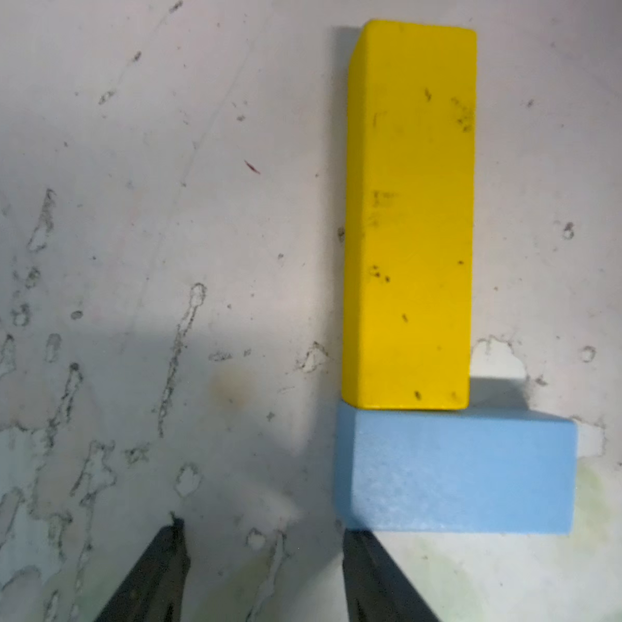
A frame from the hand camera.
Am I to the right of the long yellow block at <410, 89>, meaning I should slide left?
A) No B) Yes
A) No
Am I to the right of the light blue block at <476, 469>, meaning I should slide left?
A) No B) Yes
A) No
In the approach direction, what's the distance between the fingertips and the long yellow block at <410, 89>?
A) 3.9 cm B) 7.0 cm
A) 3.9 cm
